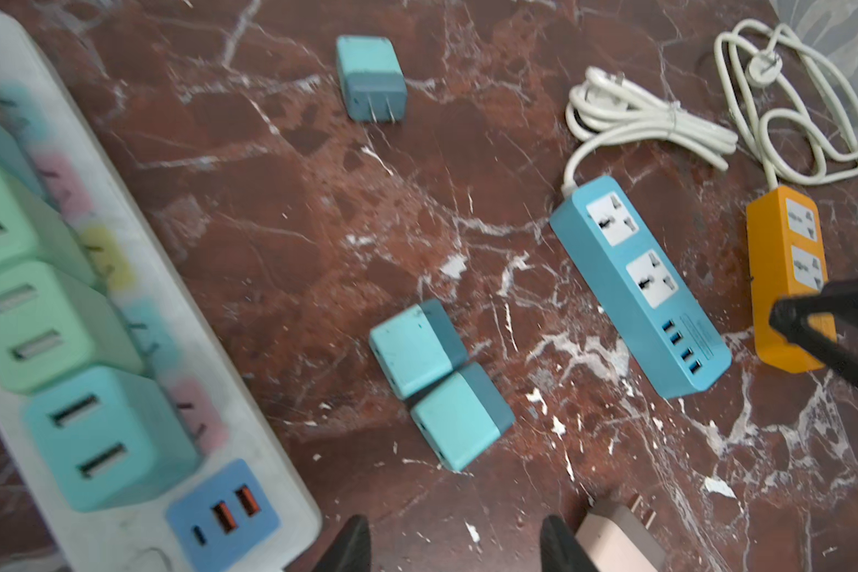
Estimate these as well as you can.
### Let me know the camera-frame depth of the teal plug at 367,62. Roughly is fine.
approximately 26 cm

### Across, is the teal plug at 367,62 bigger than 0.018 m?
yes

